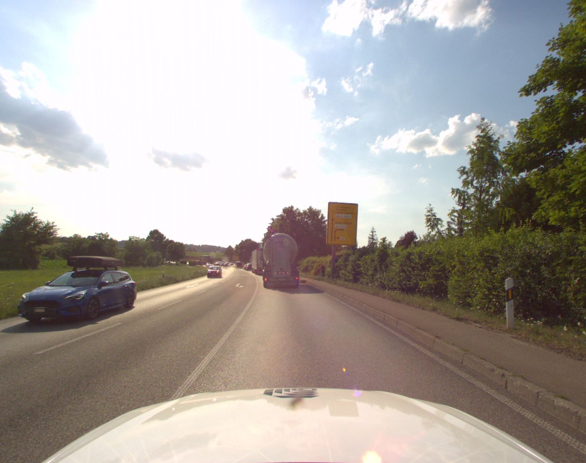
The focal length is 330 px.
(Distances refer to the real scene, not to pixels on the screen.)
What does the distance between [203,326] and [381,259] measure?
40.9 ft

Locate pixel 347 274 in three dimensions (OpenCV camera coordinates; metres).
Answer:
(3.89, 3.09, 23.65)

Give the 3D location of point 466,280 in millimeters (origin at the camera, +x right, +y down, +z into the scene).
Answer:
(5237, 1501, 9955)

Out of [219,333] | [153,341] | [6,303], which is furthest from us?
[6,303]

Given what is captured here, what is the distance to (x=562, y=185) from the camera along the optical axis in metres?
8.43

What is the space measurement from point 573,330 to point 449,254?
4.95m

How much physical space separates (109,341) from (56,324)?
328cm

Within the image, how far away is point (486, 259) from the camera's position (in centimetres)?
887

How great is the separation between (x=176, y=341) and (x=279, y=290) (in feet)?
46.4

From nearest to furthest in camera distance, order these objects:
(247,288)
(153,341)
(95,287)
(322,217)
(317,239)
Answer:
(153,341)
(95,287)
(247,288)
(317,239)
(322,217)

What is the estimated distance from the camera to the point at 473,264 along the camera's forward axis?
9.27 metres

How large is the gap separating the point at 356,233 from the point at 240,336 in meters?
21.7

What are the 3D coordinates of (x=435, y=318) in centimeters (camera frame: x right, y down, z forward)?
(366, 222, 839)

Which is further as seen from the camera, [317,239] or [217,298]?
[317,239]

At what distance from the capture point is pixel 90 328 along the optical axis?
26.3 feet

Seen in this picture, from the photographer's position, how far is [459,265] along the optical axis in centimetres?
1023

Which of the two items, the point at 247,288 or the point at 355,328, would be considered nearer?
the point at 355,328

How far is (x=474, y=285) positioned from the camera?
9.24m

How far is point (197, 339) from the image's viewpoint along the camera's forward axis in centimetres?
669

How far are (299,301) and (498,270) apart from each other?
7.62 m

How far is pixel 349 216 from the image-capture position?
2776 centimetres

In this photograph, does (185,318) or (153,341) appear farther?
(185,318)

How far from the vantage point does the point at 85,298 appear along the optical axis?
31.2 feet
